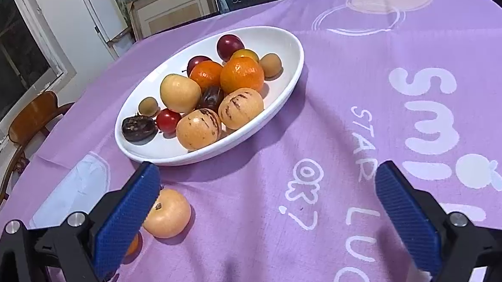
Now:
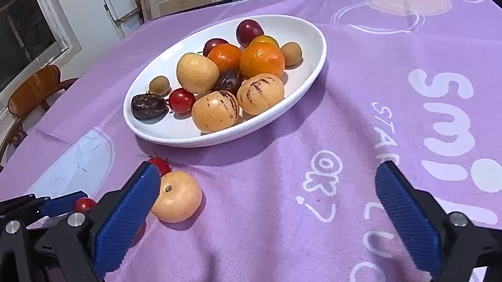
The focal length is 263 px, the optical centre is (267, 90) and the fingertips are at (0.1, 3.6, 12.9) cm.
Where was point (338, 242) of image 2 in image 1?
[322, 249]
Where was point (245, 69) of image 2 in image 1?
[225, 85]
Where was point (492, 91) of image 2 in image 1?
[477, 83]
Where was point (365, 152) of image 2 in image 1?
[345, 158]
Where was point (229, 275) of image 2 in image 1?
out of view
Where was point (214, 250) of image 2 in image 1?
[204, 262]
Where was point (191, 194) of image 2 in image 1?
[180, 211]
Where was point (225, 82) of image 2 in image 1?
[207, 99]
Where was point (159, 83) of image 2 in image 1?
[147, 104]
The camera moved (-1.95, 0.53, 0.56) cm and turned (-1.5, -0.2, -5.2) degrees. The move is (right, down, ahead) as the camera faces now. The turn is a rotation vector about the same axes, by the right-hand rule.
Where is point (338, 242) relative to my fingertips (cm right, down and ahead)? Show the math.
In image 1: (322, 249)
Lens distortion: too large to triangulate
Depth ≈ 14.6 cm
Right of the camera ≈ 4.7 cm
Down from the camera ≈ 9.9 cm
From the fingertips = (right, down, depth) - fingertips = (4.7, 9.9, 14.6) - (0.1, 3.6, 12.9) = (4.6, 6.3, 1.7) cm
Between the fingers? no
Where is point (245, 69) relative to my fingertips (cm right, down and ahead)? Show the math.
In image 1: (225, 85)
Lens distortion: small
Without the rotation = (225, 85) rotated by (1.5, 0.2, 5.2) degrees = (227, 74)
Shift in x = 227 - 245 = -18 px
Pixels from centre = 227 - 267 = -40 px
Depth = (focal length · move right - pixels from centre · move ahead) / shift = (263 · (-1.95) - (-40) · 0.56) / (-18) = (-512.85 - (-22.4)) / (-18) = -490.45 / (-18) = 27.2 cm
Right of the camera = (x - centre x) · depth / focal length = (245 - 267) · 27.2 / 263 = -2.3 cm
Down from the camera = (y - centre y) · depth / focal length = (69 - 90) · 27.2 / 263 = -2.2 cm
From the fingertips = (right, down, depth) - fingertips = (-2.3, -2.2, 27.2) - (0.1, 3.6, 12.9) = (-2.4, -5.8, 14.3) cm
Between the fingers? no
